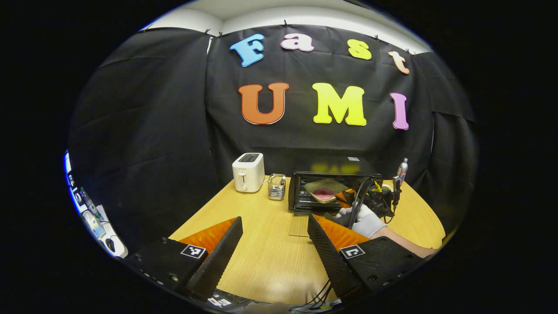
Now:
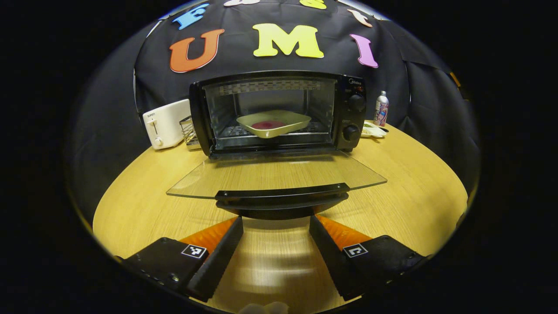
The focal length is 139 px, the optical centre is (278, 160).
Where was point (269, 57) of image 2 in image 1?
[325, 124]
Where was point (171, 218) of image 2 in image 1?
[275, 241]
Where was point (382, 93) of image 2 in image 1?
[404, 160]
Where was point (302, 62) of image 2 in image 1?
[349, 130]
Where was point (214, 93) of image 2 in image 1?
[302, 178]
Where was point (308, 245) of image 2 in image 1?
hidden
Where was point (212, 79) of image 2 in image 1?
[306, 173]
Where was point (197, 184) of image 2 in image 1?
[286, 224]
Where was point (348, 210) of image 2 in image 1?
hidden
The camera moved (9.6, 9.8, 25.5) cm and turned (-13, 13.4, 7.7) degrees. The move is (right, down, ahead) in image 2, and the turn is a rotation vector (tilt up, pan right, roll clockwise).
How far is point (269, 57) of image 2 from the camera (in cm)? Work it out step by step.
Same point in image 1: (325, 124)
Lens distortion: too large to triangulate
Estimated depth ≈ 44.6 cm
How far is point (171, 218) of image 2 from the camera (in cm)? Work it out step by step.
Same point in image 1: (275, 241)
Lens distortion: too large to triangulate
Estimated depth ≈ 14.8 cm
